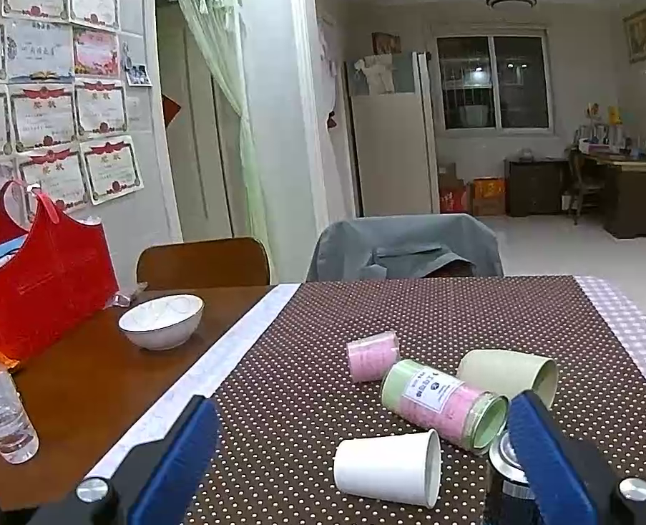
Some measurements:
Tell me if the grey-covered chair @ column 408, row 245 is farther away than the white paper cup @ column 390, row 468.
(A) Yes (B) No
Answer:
(A)
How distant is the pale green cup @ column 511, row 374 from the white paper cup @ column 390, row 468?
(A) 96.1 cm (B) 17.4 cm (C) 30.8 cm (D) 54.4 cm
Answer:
(B)
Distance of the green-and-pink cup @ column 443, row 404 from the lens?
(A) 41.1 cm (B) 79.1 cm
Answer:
(A)
